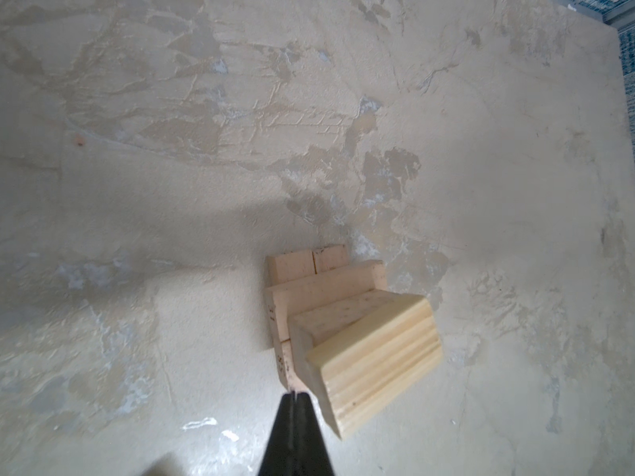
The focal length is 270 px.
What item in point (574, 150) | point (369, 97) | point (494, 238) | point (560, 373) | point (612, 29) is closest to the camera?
point (369, 97)

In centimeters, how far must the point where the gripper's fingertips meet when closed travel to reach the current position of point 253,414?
8.7

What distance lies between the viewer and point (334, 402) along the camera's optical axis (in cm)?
10.1

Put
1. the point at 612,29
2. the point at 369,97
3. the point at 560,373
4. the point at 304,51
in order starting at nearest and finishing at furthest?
the point at 304,51 < the point at 369,97 < the point at 560,373 < the point at 612,29

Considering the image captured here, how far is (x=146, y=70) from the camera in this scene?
0.136m

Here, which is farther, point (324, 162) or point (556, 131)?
point (556, 131)

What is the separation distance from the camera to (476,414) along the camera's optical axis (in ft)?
0.837

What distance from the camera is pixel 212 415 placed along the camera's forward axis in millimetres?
148

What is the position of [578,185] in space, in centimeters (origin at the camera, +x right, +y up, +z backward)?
(33.0, 6.3, -36.6)

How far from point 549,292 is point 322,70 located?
1.085ft

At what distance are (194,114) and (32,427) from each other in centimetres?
16.1

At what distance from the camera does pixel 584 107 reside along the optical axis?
38.2 cm

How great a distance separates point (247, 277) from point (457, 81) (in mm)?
258

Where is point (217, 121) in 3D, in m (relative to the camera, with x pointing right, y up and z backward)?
(-0.060, 0.065, -0.153)

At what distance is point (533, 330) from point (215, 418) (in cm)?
32.2

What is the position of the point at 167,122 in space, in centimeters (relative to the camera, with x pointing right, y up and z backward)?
(-8.4, 6.0, -14.1)

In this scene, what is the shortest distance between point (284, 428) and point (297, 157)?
0.144 meters

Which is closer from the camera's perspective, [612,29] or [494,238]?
[494,238]

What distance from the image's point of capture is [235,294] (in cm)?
15.6

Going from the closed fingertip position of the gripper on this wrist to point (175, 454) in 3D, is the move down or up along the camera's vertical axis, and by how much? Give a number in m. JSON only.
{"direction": "down", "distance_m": 0.059}

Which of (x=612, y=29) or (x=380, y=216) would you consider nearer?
(x=380, y=216)

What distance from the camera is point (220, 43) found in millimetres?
155

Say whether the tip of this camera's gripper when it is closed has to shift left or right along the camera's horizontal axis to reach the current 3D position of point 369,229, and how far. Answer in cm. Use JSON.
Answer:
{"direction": "right", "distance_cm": 4.7}

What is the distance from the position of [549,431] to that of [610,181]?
1.078ft

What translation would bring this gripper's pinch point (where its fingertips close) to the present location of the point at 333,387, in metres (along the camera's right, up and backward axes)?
(0.014, -0.004, -0.006)

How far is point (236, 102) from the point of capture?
0.159 m

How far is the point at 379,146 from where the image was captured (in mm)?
211
